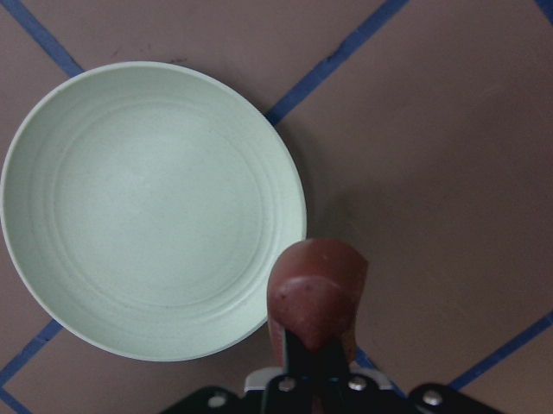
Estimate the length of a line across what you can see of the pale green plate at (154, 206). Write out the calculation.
Actual size ≈ 19.3 cm
Edges: (87, 341), (210, 77)
Apparent size = √((210 − 87)² + (341 − 77)²) = 291 px
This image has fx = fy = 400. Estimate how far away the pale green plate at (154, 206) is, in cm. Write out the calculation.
Distance = focal length × actual size / apparent size = 400 × 19.3 / 291 = 26.5 cm
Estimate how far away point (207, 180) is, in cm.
26.4
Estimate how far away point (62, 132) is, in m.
0.249
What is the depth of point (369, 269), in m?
0.277
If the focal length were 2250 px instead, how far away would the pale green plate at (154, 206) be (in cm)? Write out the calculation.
Distance = focal length × actual size / apparent size = 2250 × 19.3 / 291 = 149.2 cm
